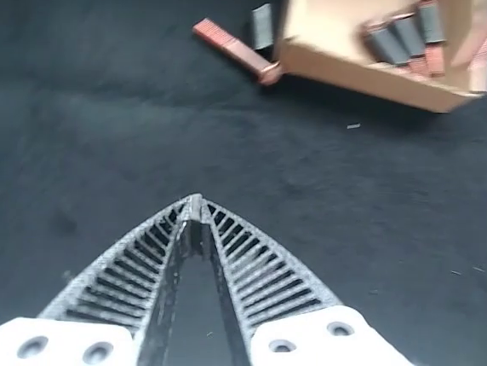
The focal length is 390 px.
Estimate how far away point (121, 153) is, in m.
0.258
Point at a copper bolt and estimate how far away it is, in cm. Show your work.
Pixel: (268, 72)
Edges: (196, 24), (278, 79)
Apparent span = √((278 − 196)² + (79 − 24)²) = 99 px
True span ≈ 7.3 cm
Distance = focal length × true span ÷ apparent span = 390 × 7.3 ÷ 99 = 28.8 cm
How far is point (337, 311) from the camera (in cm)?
8.1
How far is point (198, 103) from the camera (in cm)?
27.8
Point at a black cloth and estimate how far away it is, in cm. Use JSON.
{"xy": [107, 116], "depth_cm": 26.3}
